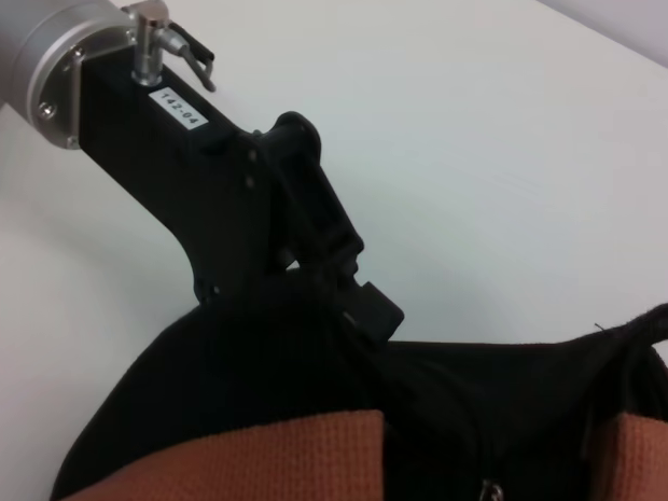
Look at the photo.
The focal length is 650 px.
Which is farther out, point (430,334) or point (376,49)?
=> point (376,49)
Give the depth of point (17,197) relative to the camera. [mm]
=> 334
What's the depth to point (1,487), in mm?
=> 266
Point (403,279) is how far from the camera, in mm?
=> 401
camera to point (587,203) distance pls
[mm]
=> 509
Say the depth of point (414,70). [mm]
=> 514
